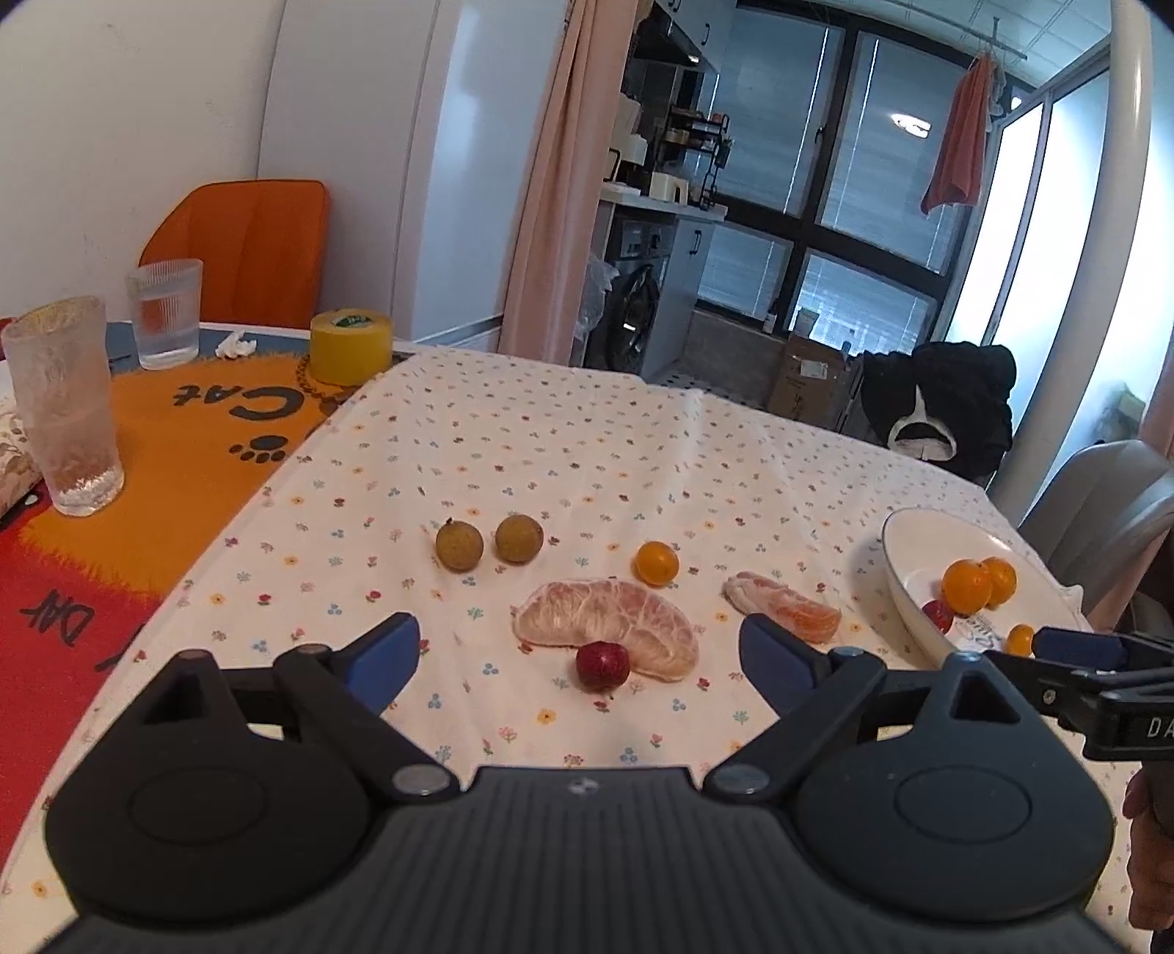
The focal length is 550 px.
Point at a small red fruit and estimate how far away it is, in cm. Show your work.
Location: (601, 664)
Edges: (576, 666), (629, 666)
Span in the image = 629 - 576 = 53 px
Actual span ≈ 2.3 cm
Distance = focal length * actual span / span in the image = 550 * 2.3 / 53 = 23.9 cm
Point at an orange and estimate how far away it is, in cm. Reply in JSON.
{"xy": [963, 581], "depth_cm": 31.7}
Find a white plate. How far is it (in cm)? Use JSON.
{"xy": [923, 541], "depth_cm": 36.4}
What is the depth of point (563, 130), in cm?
101.7
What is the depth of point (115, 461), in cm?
25.9
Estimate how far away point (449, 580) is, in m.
0.276
